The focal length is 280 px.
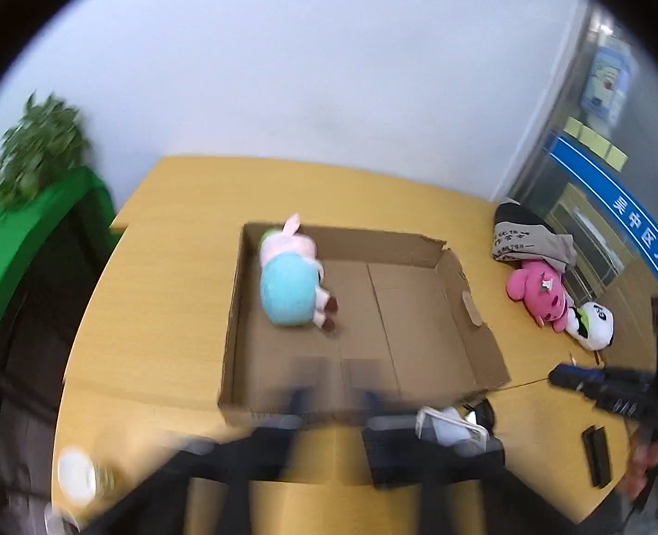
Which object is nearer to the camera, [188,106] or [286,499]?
[286,499]

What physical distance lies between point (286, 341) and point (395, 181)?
72.9 centimetres

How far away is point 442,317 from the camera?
55.0cm

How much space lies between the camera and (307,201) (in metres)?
0.754

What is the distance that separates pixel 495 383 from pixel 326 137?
2.746 ft

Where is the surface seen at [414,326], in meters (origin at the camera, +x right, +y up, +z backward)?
(0.164, -0.113, -0.521)

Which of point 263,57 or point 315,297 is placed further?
point 263,57

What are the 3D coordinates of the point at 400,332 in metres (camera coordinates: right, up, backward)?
(0.132, -0.119, -0.505)

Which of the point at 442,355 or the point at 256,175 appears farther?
the point at 256,175

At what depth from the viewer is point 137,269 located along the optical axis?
48.8 centimetres

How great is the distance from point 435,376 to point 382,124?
0.774 metres

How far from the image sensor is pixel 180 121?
0.754m

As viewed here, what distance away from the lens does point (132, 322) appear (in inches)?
16.10

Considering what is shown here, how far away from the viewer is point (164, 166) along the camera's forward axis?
2.549 feet

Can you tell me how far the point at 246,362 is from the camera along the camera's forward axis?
0.410m

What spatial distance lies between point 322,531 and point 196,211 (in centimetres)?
69.6

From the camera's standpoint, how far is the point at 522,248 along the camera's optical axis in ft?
2.261

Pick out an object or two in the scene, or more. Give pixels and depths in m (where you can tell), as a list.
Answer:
- white plush toy (593, 325)
- pink-and-blue plush pig (289, 284): 0.417 m
- desk (185, 228): 0.593 m
- pink plush toy (538, 291): 0.580 m
- cardboard box (480, 336): 0.463 m
